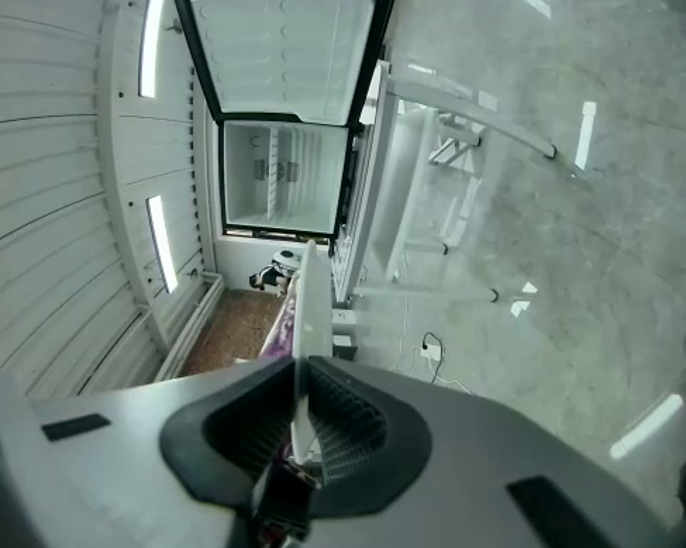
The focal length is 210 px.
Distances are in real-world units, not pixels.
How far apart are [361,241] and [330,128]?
399 mm

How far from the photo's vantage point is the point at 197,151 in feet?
8.660

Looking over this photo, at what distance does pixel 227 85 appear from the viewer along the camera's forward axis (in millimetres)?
398

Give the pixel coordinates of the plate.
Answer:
(307, 303)

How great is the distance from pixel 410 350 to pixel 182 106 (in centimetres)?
413.8

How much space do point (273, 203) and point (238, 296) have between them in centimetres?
368.6

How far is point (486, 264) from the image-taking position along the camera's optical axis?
1.067 meters

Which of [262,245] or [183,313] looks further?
[262,245]

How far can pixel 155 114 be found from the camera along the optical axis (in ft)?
5.011

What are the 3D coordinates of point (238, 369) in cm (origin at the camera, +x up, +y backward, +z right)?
(-4.4, -8.5, -4.5)

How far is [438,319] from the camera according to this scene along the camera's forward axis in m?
1.422

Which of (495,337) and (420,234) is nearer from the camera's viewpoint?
(495,337)

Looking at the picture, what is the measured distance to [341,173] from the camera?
2.294 feet

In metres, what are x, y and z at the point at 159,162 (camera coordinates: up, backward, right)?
(1.432, -1.900, -2.320)

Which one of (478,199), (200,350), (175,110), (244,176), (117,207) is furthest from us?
(200,350)

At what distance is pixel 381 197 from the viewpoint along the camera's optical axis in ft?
2.155

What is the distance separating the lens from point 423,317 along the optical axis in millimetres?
1606

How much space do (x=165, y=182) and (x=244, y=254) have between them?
6.615ft
